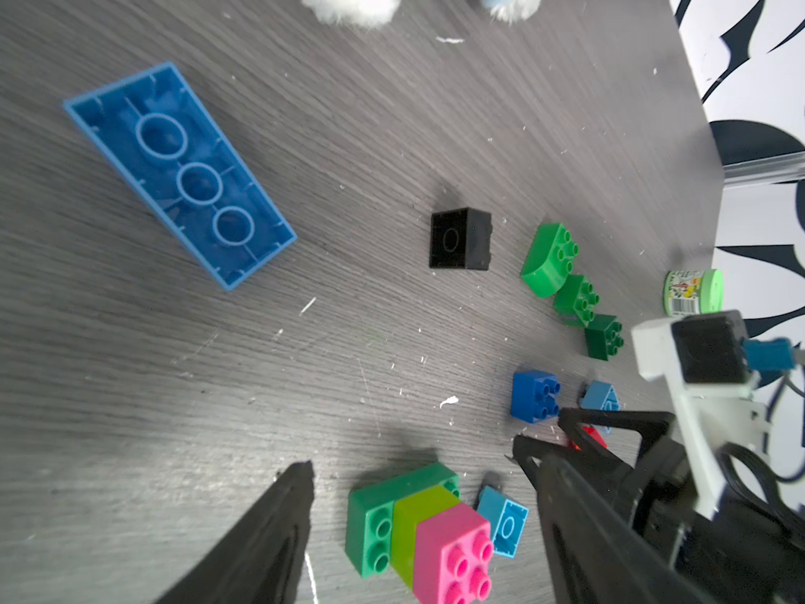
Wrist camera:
In a depth map where nearer surfaces are rendered brighter, which of the long blue brick at column 180, row 174 or the black brick at column 459, row 240 would appear darker?
The black brick.

With the origin at the long blue brick at column 180, row 174 and x increasing to the left in the image, is the black brick at column 459, row 240's x coordinate negative or positive?
Negative.

